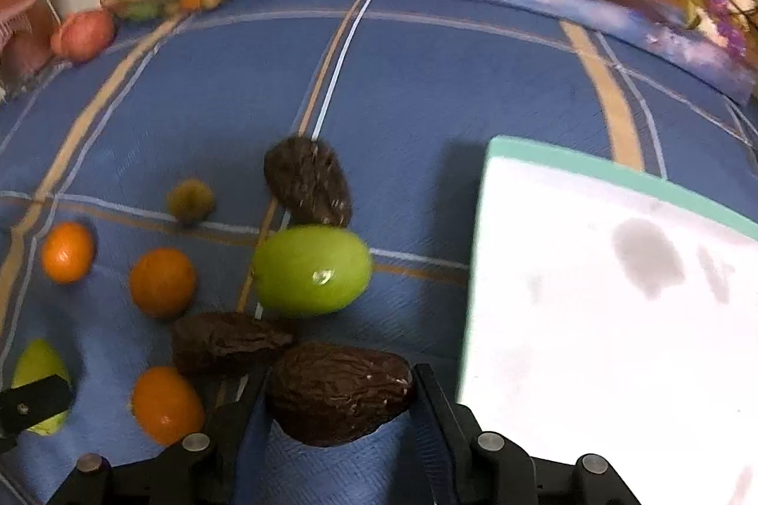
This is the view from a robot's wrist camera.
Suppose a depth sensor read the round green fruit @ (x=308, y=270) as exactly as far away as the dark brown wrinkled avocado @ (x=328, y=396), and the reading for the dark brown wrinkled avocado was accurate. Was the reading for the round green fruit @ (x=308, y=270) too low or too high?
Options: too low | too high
too low

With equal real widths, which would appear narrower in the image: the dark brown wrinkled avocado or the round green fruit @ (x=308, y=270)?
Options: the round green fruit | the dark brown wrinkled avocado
the round green fruit

